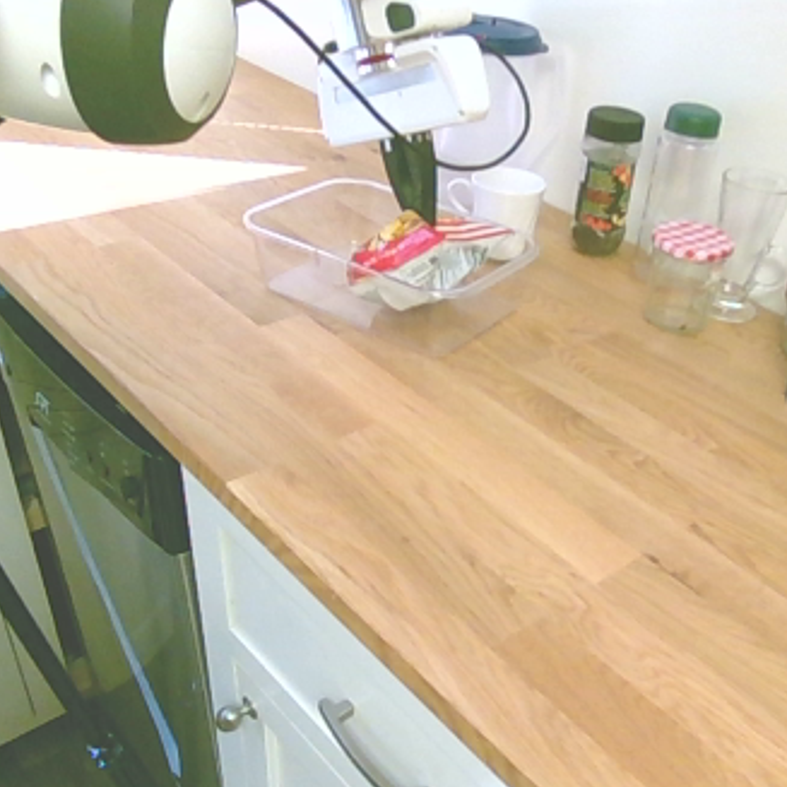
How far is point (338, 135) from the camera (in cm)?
92.6
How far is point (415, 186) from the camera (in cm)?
89.0
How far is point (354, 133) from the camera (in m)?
0.908
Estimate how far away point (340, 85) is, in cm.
90.0
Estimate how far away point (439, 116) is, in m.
0.827
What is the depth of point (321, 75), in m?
0.909
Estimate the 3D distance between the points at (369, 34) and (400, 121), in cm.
7.6
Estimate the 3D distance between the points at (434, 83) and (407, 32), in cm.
4.5
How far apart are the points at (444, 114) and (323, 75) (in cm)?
16.4
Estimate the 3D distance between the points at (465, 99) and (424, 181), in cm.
10.5
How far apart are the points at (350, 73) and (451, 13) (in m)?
0.131
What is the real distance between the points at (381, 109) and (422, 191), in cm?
8.1
